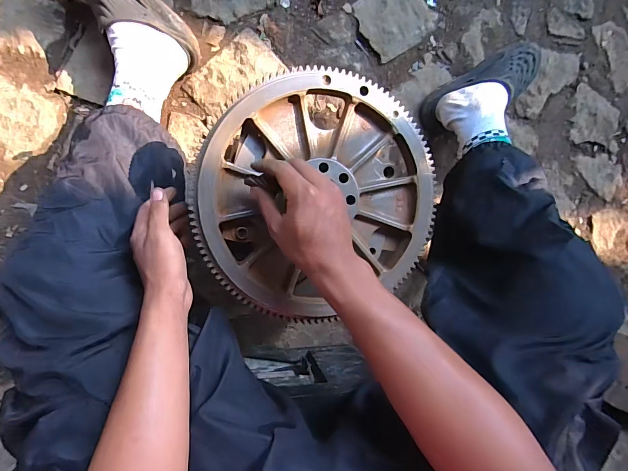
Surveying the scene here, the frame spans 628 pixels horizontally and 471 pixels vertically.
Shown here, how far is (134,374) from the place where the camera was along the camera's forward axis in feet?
1.10

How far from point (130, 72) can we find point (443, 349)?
60.0cm

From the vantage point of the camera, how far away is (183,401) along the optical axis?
1.151 feet

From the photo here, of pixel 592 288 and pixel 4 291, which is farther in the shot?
pixel 592 288

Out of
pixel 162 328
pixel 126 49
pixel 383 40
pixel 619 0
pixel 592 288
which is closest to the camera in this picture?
pixel 162 328

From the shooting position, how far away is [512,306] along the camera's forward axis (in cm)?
46.9

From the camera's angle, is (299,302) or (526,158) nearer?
(299,302)

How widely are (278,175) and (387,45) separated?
0.55 metres

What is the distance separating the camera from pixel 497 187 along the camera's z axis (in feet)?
1.97

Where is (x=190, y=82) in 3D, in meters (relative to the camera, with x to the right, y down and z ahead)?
(-0.236, -0.292, 0.687)

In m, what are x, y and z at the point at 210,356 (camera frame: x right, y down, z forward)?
(-0.119, 0.139, 0.414)

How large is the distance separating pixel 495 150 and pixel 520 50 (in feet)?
0.88

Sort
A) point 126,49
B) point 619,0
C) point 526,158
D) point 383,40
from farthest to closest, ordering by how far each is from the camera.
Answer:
point 619,0 → point 383,40 → point 526,158 → point 126,49

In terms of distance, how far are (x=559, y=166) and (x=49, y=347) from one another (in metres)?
1.01

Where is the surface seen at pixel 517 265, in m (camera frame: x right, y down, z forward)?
(0.264, 0.040, 0.504)

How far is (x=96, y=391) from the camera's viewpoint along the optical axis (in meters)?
0.34

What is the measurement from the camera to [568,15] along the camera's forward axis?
88.2 centimetres

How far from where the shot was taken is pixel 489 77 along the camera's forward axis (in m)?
0.75

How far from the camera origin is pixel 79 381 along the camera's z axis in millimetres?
336

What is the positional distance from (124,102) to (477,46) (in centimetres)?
73.4

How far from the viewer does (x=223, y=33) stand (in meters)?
0.70

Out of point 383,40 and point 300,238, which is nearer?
point 300,238

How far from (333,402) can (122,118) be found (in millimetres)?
493
